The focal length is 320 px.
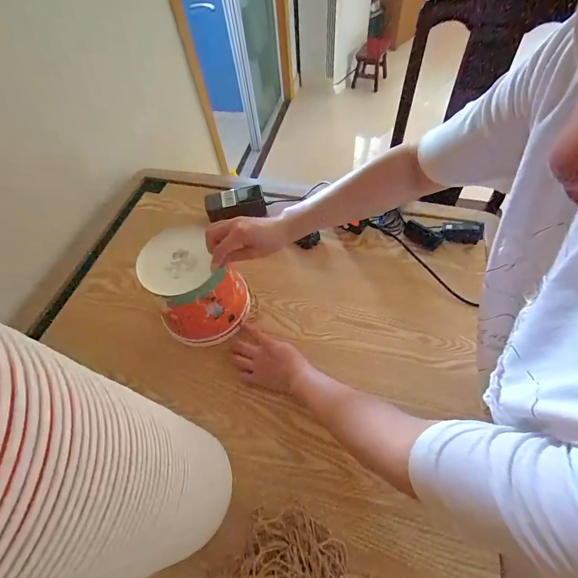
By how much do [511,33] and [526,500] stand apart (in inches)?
46.66

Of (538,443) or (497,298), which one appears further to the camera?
(497,298)

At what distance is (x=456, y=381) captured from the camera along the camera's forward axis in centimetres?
50.9

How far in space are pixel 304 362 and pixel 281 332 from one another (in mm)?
102

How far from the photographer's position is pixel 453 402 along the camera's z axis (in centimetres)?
49.3

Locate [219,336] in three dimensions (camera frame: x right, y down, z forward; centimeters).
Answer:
(-12.5, 8.5, 57.1)

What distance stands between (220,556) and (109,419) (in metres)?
0.296

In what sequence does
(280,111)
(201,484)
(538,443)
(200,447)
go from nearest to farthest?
(538,443) → (201,484) → (200,447) → (280,111)

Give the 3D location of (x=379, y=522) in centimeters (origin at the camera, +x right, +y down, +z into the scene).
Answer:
(12.2, 31.3, 42.9)

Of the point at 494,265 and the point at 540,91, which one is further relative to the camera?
the point at 494,265

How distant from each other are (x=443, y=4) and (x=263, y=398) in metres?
1.058

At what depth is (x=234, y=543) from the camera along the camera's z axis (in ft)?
1.359

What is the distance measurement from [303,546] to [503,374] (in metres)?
0.330

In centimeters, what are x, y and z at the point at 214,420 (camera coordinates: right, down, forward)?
(-12.0, 21.1, 51.3)

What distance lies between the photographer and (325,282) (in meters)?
0.644

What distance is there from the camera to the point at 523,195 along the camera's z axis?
0.964ft

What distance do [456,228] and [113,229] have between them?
0.756 m

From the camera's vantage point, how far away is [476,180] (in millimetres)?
386

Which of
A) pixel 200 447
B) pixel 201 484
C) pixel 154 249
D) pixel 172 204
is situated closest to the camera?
pixel 201 484

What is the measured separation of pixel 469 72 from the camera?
961mm

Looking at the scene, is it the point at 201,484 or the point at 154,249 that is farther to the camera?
the point at 154,249

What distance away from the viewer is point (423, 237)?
2.177 feet

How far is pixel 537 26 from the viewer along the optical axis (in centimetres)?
82.3
